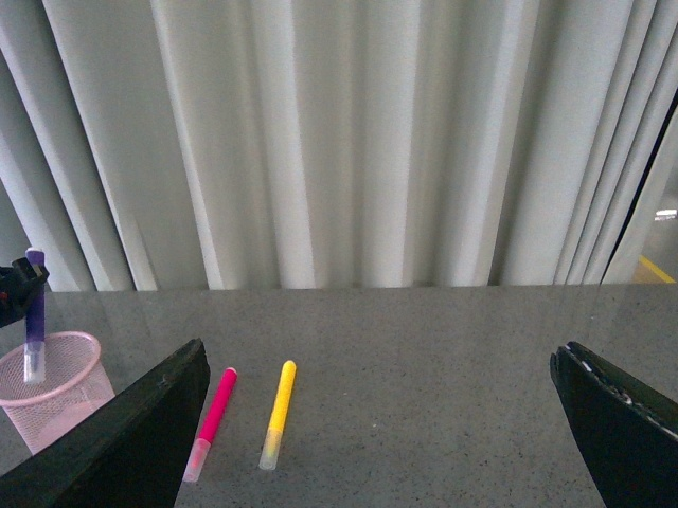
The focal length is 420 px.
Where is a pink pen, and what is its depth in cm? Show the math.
Location: (210, 433)
Edge pixels: (187, 482), (232, 368)
Size in pixels = sqrt((232 - 187)^2 + (482 - 368)^2) = 123 px
Physical size ≈ 13.1 cm
Distance = focal length * physical size / size in pixels = 420 * 13.1 / 123 = 44.7 cm
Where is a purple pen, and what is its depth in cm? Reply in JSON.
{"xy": [34, 348], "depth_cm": 38.5}
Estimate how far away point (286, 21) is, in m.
0.47
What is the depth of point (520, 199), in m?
0.61
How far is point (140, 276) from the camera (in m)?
0.65
